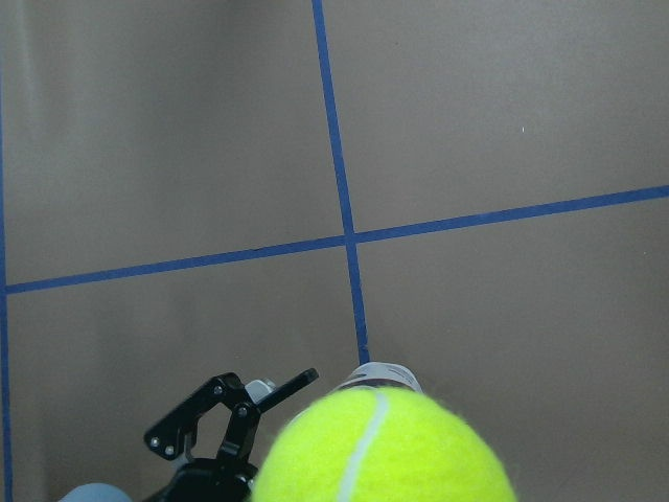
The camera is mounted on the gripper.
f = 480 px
farther object (the point at column 155, row 55 | the point at column 598, row 215) - the point at column 155, row 55
farther of the point at column 490, row 404 and the point at column 189, row 152 - the point at column 189, row 152
the point at column 260, row 281 distance from lens - 482 millimetres
depth reading for the point at column 464, row 323 - 439 millimetres
Euclidean distance the point at column 490, row 404 to the point at column 155, row 55 - 497 millimetres
estimated depth of the point at column 330, row 352 - 462 millimetres
